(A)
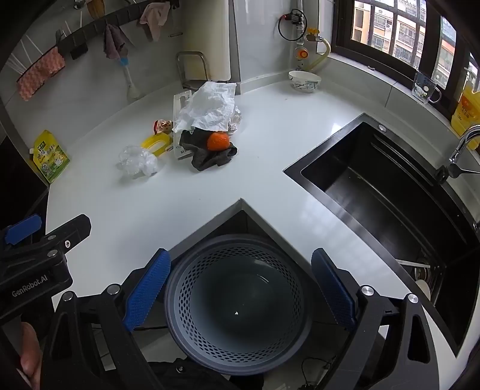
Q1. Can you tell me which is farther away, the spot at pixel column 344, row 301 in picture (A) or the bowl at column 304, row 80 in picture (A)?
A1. the bowl at column 304, row 80 in picture (A)

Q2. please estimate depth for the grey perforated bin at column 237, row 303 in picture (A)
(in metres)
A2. 0.434 m

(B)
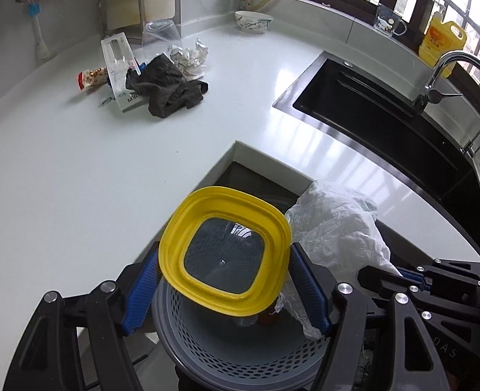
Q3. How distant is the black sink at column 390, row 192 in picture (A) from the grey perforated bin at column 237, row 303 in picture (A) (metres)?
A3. 0.606 m

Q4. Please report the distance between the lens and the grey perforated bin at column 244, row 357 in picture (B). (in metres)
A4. 0.273 m

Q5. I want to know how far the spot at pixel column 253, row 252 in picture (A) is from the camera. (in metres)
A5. 0.371 m

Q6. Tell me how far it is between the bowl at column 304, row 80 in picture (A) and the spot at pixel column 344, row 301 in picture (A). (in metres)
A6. 0.624 m

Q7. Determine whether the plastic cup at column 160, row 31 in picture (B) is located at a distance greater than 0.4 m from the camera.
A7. nope

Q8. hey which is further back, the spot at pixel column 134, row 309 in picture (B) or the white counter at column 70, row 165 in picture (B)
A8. the white counter at column 70, row 165 in picture (B)

